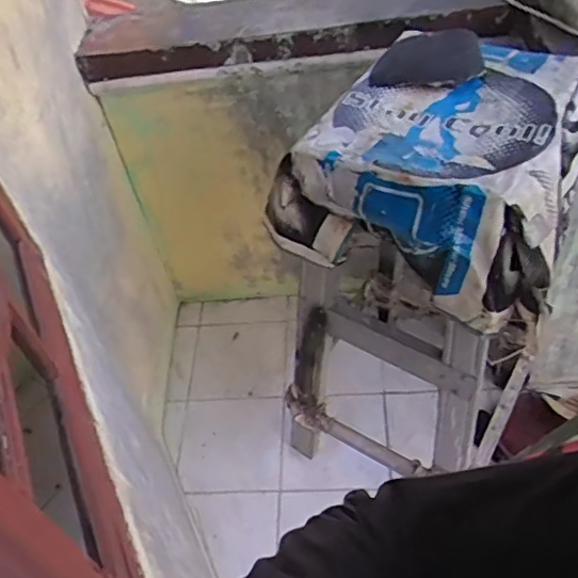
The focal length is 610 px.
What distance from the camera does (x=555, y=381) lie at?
1.73m

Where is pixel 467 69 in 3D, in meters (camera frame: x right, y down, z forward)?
(0.319, -0.392, 1.113)

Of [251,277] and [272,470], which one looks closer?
[272,470]

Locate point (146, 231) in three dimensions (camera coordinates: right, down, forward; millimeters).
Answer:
(-442, -177, 1911)

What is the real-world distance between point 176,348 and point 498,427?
3.466 feet

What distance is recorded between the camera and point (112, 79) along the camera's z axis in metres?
1.52

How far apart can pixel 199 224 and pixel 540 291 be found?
48.02 inches

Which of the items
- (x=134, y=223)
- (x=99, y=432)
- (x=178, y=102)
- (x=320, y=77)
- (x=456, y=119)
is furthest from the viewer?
(x=134, y=223)

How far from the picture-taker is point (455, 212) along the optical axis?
0.86 m

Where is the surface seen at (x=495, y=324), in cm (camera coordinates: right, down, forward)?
(31.3, 5.4, 93.5)

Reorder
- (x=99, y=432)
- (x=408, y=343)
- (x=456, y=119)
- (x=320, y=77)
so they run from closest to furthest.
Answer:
(x=99, y=432) < (x=456, y=119) < (x=408, y=343) < (x=320, y=77)

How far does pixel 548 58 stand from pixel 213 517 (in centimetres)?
131.6

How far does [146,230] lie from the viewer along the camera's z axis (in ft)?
6.24

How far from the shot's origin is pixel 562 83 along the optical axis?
3.308 feet

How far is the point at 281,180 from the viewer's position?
102.0cm

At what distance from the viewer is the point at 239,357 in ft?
6.30

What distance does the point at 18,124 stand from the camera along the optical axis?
1.21 meters

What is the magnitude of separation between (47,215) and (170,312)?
2.591 feet

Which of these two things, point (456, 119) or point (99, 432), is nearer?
point (99, 432)

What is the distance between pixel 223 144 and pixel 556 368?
3.607ft

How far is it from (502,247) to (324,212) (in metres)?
0.29

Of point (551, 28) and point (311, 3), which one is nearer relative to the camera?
point (551, 28)

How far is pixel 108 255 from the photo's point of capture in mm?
1589
